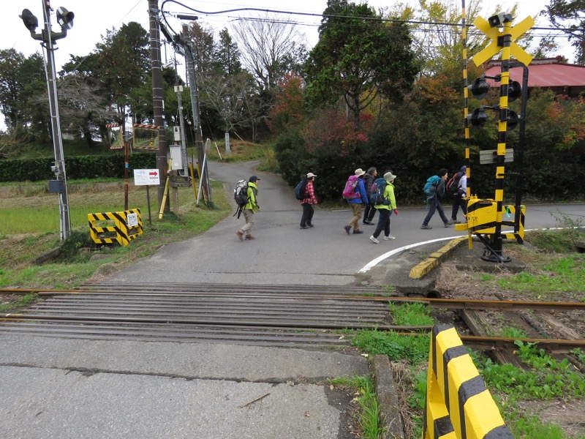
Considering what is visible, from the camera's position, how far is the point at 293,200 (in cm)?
1816

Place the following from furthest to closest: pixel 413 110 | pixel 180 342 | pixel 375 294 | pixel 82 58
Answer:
pixel 82 58 → pixel 413 110 → pixel 375 294 → pixel 180 342

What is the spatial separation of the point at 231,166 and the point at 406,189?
21397 mm

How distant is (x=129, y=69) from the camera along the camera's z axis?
36906 mm

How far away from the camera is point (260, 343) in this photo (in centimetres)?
394

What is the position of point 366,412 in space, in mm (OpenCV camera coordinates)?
(544, 1411, 2688)

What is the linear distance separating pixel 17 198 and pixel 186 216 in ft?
58.9

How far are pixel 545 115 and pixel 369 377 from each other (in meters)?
17.6

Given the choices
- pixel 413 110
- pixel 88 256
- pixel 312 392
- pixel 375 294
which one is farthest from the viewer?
pixel 413 110

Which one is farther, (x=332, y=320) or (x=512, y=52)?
(x=512, y=52)

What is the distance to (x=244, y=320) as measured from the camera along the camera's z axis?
181 inches

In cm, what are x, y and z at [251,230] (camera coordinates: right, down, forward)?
(-123, 34, 1114)

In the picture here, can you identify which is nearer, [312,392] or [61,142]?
[312,392]

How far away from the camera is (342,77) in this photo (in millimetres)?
15883

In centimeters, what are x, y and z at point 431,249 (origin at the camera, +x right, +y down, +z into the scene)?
(293, 63, 775)

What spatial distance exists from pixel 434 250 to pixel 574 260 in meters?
2.42

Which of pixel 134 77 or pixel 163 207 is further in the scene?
pixel 134 77

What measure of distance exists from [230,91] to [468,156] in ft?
113

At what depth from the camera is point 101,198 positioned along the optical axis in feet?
74.6

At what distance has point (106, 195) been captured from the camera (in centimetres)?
2355

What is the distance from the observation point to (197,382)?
10.6 feet

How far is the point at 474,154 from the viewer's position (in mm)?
16203

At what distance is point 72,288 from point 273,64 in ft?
123
